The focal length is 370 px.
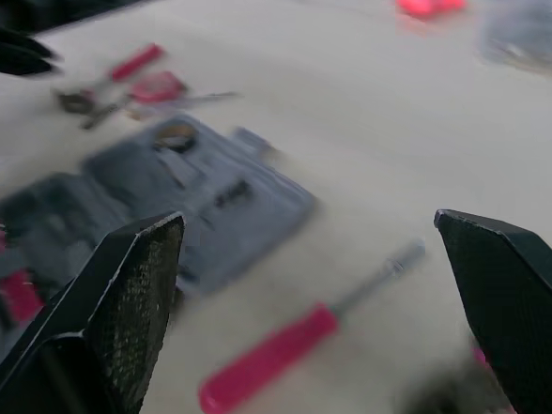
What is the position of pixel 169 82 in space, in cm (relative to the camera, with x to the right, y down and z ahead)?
(-13.5, -15.8, 46.1)

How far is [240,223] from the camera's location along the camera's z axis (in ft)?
0.919

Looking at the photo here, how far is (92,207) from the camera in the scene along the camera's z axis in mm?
308

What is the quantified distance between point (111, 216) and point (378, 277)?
0.212 metres

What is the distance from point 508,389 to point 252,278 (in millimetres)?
192

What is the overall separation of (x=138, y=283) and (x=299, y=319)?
0.176 meters

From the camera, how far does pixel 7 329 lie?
23.2 cm

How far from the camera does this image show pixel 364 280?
0.802ft

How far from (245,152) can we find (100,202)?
0.435ft

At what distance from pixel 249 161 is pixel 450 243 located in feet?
0.816

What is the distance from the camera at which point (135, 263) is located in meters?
0.069

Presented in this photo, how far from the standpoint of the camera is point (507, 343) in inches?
2.81

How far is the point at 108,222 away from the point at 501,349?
28.3cm

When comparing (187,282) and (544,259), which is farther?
(187,282)

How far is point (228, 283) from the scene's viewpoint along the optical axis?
246mm

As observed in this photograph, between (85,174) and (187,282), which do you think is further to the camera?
(85,174)

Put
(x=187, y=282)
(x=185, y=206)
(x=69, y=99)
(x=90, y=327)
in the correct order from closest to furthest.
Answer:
(x=90, y=327) → (x=187, y=282) → (x=185, y=206) → (x=69, y=99)

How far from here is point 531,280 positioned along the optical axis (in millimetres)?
64

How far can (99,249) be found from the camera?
68 mm

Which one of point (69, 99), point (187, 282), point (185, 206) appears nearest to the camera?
point (187, 282)

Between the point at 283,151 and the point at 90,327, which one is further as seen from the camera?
the point at 283,151

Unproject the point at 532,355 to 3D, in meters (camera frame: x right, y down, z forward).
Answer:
(0.045, 0.026, 0.064)

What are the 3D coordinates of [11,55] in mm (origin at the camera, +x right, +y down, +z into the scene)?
(-254, -145, 347)
